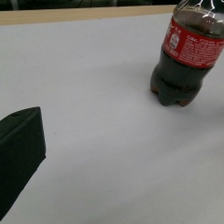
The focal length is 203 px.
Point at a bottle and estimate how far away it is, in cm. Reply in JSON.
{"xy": [185, 60], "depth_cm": 21.1}
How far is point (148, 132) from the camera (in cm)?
22.2
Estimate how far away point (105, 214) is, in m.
0.16
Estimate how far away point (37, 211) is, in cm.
15.2
